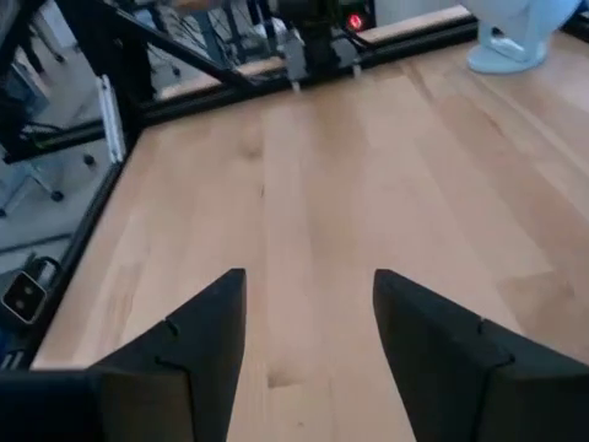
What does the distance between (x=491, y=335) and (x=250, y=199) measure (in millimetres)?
428

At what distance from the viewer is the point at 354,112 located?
0.586m

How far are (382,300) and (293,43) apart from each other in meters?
0.740

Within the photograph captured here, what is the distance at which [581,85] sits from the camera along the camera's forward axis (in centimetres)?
50.1

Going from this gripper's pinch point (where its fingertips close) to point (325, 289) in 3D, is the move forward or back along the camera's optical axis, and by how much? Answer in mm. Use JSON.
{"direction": "forward", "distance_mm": 247}

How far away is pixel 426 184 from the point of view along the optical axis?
43.0 centimetres

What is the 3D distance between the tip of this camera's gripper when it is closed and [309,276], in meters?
0.264

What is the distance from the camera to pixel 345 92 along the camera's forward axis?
2.106ft

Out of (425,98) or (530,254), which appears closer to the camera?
(530,254)

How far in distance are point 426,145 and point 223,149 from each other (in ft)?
0.947

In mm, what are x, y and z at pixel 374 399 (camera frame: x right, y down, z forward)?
(55, 122, 276)

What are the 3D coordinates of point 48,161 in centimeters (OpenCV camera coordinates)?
(-172.6, -41.7, 270.7)

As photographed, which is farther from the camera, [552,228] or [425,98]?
[425,98]

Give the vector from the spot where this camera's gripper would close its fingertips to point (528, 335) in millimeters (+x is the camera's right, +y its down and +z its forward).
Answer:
(158, 63, 176)

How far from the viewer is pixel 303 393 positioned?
0.952 ft

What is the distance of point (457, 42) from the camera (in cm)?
67.7

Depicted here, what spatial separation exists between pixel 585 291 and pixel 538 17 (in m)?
0.385

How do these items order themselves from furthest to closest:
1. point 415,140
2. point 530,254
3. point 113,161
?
point 113,161 → point 415,140 → point 530,254

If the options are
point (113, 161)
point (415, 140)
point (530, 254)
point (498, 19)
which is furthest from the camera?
point (113, 161)

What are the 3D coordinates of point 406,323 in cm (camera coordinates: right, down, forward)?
(2.4, 2.2, 8.7)

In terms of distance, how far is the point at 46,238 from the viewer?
6.891ft

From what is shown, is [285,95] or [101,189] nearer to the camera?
[101,189]

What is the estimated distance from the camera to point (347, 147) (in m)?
0.519

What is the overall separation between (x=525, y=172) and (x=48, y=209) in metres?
2.593

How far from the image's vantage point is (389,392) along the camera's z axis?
278 mm

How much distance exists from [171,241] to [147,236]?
40 millimetres

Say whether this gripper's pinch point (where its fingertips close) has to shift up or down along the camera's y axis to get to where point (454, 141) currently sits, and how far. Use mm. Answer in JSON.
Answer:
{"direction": "up", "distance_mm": 111}
